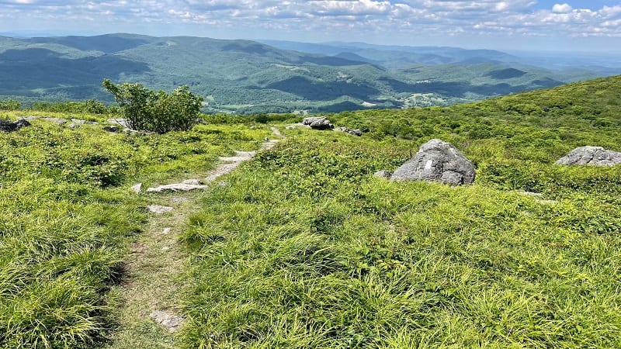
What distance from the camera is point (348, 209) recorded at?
1123 cm

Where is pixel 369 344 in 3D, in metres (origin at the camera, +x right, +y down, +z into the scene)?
(0.99, 2.87, 5.70)

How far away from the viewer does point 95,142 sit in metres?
19.4

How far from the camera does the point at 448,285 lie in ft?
23.7

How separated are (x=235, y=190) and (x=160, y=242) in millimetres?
3796

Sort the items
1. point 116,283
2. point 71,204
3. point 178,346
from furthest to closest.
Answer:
point 71,204, point 116,283, point 178,346

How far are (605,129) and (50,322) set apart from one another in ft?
194

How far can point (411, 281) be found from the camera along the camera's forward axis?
23.9 ft

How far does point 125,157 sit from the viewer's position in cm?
1666

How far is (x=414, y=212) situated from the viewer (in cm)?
1113

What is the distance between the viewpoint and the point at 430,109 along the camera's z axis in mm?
59000

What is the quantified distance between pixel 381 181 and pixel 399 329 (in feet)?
27.6

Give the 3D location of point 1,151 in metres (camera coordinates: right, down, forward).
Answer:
(-13.74, -1.02, 15.01)

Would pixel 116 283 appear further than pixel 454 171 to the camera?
No

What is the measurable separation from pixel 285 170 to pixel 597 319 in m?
11.6

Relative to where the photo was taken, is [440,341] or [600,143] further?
[600,143]

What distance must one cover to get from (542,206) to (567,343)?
7428 mm

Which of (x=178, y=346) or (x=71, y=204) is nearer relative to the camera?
(x=178, y=346)

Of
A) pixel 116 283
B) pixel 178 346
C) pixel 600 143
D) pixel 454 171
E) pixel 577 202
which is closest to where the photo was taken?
pixel 178 346

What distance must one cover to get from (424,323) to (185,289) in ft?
16.2

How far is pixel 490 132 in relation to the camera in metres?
38.1

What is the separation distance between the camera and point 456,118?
50.2 meters

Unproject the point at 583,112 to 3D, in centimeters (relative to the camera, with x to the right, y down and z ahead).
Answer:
(4351, -996, 5388)
